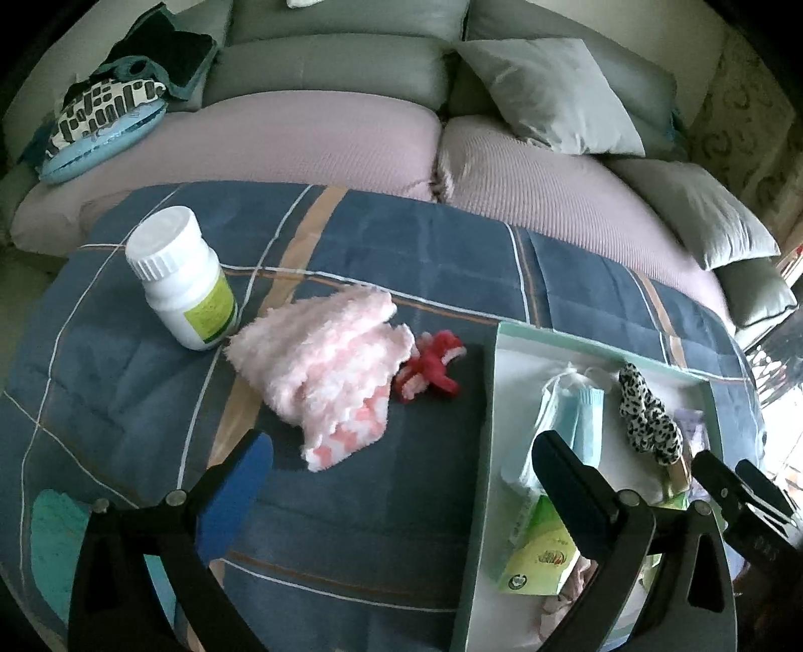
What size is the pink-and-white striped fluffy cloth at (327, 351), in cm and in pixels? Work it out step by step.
Actual span ≈ 9.1 cm
Edges: (292, 304), (384, 429)
Span in the image = √((384 - 292)² + (429 - 304)²) = 155 px
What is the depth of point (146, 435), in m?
0.151
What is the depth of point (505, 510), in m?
0.164
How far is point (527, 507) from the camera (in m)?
0.142
